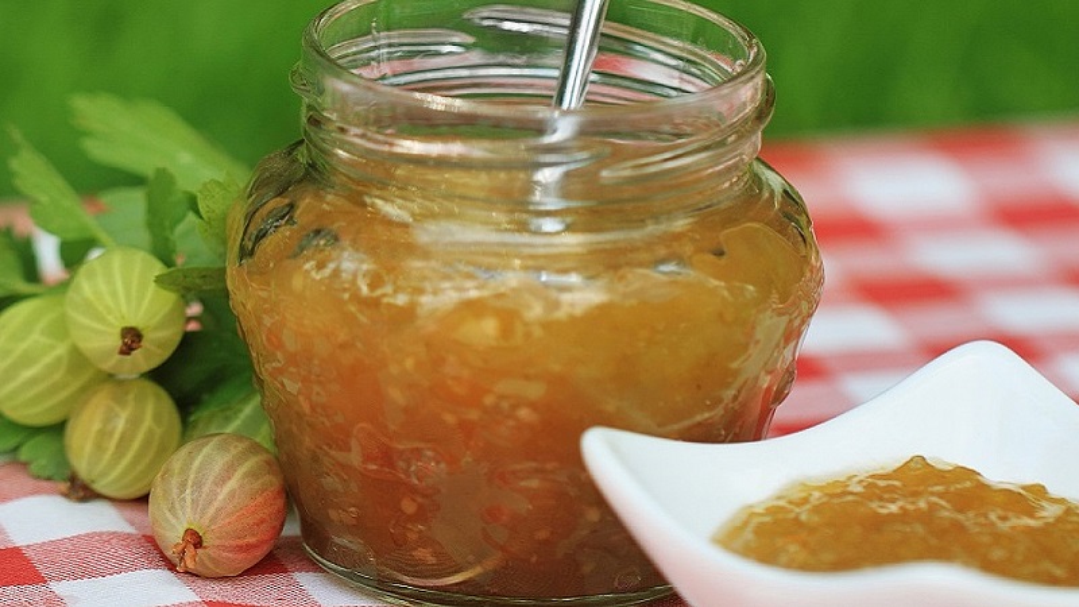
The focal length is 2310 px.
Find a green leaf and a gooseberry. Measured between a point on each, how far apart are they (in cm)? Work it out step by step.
Green leaf: at (150, 140), depth: about 38.3 cm
Gooseberry: at (217, 505), depth: about 32.6 cm
Offset in the image plane: about 5.9 cm
Depth offset = 38.3 - 32.6 = 5.7 cm
Distance = sqrt(offset in the image plane^2 + depth offset^2) = sqrt(5.9^2 + 5.7^2) = 8.2 cm
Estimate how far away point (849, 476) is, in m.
0.319
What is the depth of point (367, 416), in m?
0.314
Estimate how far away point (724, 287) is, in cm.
31.2
